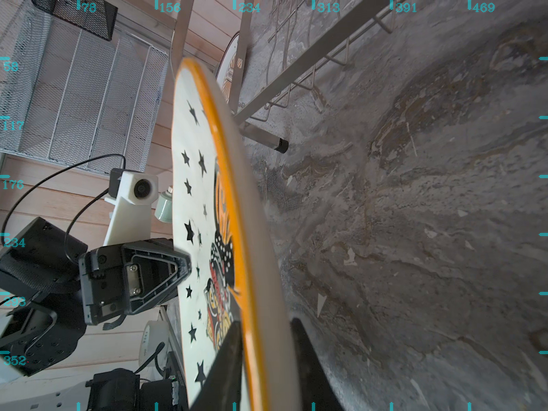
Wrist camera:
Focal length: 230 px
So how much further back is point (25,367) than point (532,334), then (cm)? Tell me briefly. Just about 14.2cm.
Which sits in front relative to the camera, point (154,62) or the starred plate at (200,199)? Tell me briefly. The starred plate at (200,199).
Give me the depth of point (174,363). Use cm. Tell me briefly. Roughly 47.6cm from the viewpoint.
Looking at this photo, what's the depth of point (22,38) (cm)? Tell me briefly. 44.4cm from the camera.
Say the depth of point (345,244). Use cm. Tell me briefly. I'd say 19.7cm.
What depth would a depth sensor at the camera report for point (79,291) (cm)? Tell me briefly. Somewhere near 26.6cm.
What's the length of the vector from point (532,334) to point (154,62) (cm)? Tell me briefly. Best guess: 75.0cm.
